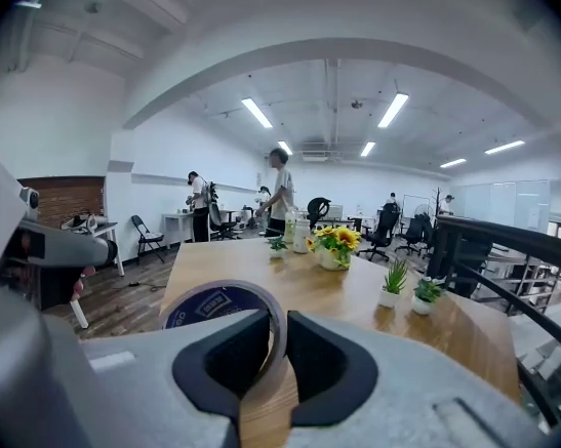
**Question:** Depth check: which is nearer the camera, the spot at pixel x=251, y=226 or the dark blue core near x=203, y=307? Use a full sentence.
**Answer:** Comparing how far the spot at pixel x=251, y=226 and the dark blue core near x=203, y=307 are from the camera, the nearer is the dark blue core near x=203, y=307.

**Question:** Compute the norm of the vector from the spot at pixel x=403, y=131 to the dark blue core near x=203, y=307. (Unit: centimetres) Use a full sentence.
**Answer:** The spot at pixel x=403, y=131 and the dark blue core near x=203, y=307 sit about 593 centimeters from each other.

**Question:** camera to the spot at pixel x=369, y=182 distance pls
(Unit: centimetres) Use a full sentence.
**Answer:** The z-distance from the camera to the spot at pixel x=369, y=182 is 511 centimeters.

**Question:** From this vantage point, how far off is the spot at pixel x=191, y=220? (Unit: centimetres) Use a full sentence.
**Answer:** The camera is separated from the spot at pixel x=191, y=220 by 331 centimeters.

**Question:** depth from camera for the spot at pixel x=353, y=110
(Unit: centimetres) Use a full sentence.
**Answer:** The distance between the lens and the spot at pixel x=353, y=110 is 336 centimeters.

**Question:** Out of the spot at pixel x=137, y=233 and the spot at pixel x=242, y=197, which one is the farther away? Use a full sentence.
**Answer:** Of the spot at pixel x=137, y=233 and the spot at pixel x=242, y=197, the more distant from the viewpoint is the spot at pixel x=242, y=197.

**Question:** I'm wondering how far the spot at pixel x=137, y=233 is from the spot at pixel x=242, y=197. (Unit: centimetres) Use a full sentence.
**Answer:** Measured point to point, the spot at pixel x=242, y=197 and the spot at pixel x=137, y=233 are 354 centimeters apart.

**Question:** How far off is the spot at pixel x=403, y=131 from whoever took this picture? (Unit: centimetres) Use a full sentence.
**Answer:** The z-distance from the camera to the spot at pixel x=403, y=131 is 364 centimeters.

